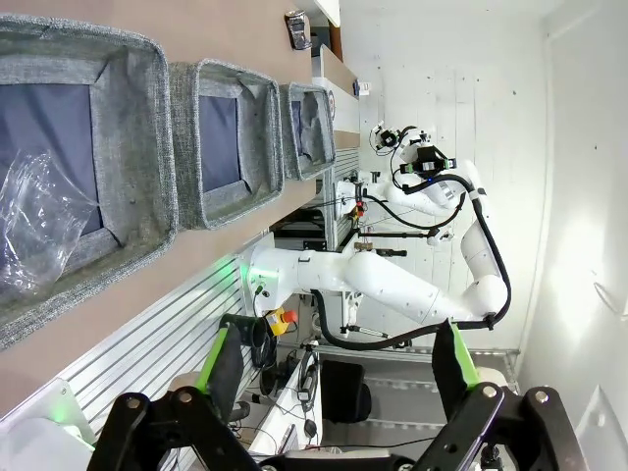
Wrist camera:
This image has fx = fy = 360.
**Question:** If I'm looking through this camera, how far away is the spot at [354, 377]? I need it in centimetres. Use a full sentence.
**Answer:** From where the picture was taken, the spot at [354, 377] is about 254.4 cm away.

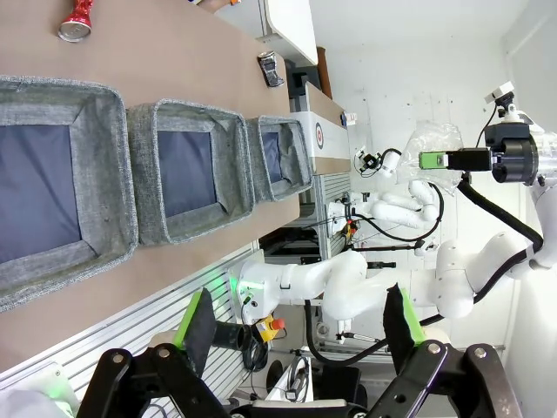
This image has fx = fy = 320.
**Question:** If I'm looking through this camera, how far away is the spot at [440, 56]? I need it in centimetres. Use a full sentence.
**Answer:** From where the picture was taken, the spot at [440, 56] is about 290.6 cm away.

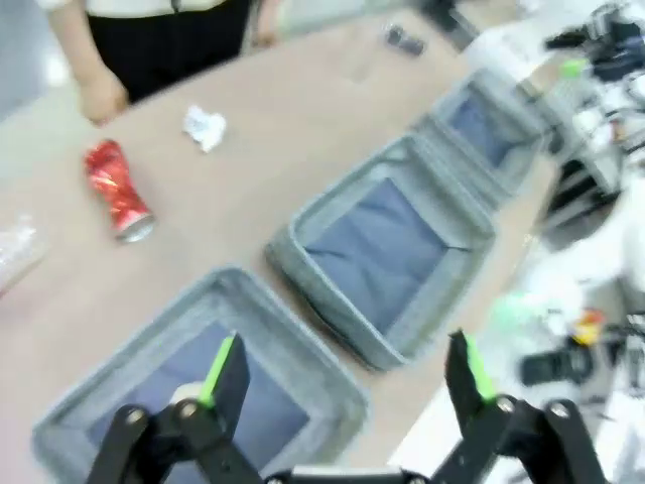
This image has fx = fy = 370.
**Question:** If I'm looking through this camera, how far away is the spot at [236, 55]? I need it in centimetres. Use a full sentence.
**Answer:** From where the picture was taken, the spot at [236, 55] is about 68.0 cm away.

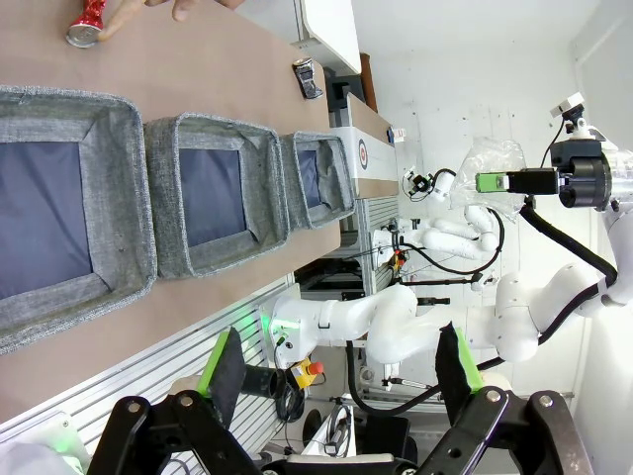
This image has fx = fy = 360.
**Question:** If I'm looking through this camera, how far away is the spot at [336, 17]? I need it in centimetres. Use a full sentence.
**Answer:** From where the picture was taken, the spot at [336, 17] is about 128.3 cm away.

